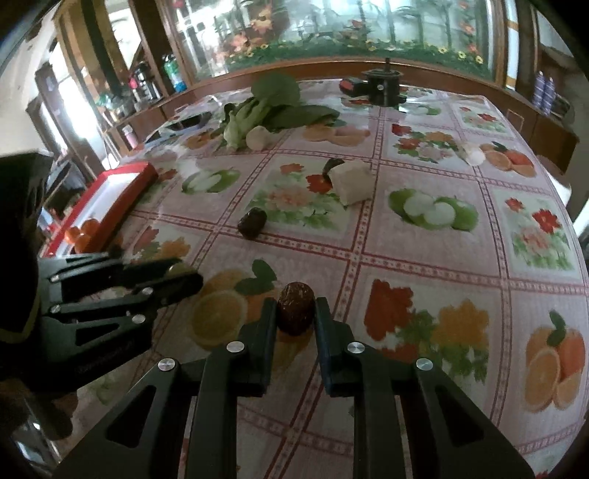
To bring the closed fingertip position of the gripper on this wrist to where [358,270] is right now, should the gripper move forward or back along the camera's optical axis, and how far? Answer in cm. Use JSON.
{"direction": "forward", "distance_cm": 1.9}

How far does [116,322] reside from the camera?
0.081 metres

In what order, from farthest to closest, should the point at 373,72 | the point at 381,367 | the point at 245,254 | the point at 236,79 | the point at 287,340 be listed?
the point at 236,79
the point at 373,72
the point at 245,254
the point at 287,340
the point at 381,367

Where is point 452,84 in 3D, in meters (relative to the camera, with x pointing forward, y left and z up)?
(0.660, -0.756, 0.763)

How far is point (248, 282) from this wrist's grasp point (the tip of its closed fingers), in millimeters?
45

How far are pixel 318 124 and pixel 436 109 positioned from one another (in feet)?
0.705

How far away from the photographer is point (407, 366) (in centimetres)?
7.0

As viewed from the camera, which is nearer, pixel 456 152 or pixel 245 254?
pixel 245 254

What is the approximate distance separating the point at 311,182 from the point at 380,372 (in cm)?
17.7

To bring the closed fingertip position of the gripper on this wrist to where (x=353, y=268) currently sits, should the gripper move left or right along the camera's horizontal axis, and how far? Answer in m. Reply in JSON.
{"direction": "right", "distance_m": 0.040}

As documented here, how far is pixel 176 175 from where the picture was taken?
28.1 centimetres

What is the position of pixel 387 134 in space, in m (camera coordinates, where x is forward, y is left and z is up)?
(0.245, -0.121, 0.142)

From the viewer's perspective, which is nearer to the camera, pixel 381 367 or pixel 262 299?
pixel 381 367

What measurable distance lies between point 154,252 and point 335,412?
0.682 ft

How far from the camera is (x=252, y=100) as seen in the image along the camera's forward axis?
0.302m

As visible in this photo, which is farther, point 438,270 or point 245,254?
point 245,254

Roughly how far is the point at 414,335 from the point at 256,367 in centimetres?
9.6

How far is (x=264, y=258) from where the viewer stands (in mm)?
168

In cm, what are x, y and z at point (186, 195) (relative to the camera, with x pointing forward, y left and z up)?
(24.1, 12.5, 5.8)

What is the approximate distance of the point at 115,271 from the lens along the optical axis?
12.7 centimetres

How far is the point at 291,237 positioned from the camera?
0.175 meters

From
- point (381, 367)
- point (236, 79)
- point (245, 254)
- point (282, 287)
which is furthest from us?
point (236, 79)

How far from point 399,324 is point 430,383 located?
69 millimetres

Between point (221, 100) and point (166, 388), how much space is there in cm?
61.7

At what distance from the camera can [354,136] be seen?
0.822 ft

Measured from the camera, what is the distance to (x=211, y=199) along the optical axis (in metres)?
0.223

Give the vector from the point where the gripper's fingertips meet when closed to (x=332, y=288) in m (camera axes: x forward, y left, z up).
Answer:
(0.015, -0.024, 0.009)
